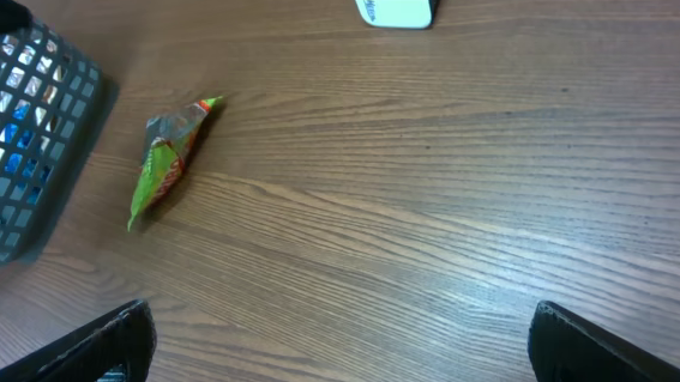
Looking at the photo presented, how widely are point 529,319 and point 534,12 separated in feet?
0.996

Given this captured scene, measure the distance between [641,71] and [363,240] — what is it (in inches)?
11.57

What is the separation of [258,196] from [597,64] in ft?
1.242

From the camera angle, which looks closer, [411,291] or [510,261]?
[510,261]

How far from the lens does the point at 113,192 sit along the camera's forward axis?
23.11 inches

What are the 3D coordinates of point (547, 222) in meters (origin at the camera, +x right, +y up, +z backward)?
(0.178, -0.027, -0.333)

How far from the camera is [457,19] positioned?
430 mm

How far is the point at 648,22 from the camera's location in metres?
0.347

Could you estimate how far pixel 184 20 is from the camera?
25.67 inches

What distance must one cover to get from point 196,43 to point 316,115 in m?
0.289

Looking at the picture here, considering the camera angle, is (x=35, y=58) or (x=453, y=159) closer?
(x=453, y=159)

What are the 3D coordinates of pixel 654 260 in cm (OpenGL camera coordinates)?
(24.0, -5.3, -29.6)

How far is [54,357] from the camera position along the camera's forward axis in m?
0.066

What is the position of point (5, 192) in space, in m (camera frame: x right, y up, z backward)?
(-0.472, -0.001, -0.543)

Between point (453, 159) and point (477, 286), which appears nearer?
point (477, 286)

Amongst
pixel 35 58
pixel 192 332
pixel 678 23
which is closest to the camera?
pixel 678 23

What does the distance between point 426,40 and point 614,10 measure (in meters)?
0.180

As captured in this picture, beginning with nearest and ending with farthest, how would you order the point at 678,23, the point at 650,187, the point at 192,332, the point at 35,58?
the point at 650,187 → the point at 678,23 → the point at 192,332 → the point at 35,58

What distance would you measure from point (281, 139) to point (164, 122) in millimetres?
174

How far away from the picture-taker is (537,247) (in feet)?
1.085

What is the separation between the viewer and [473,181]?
1.213 ft

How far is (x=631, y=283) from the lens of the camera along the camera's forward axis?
11.70 inches

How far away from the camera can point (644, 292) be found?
0.293 m
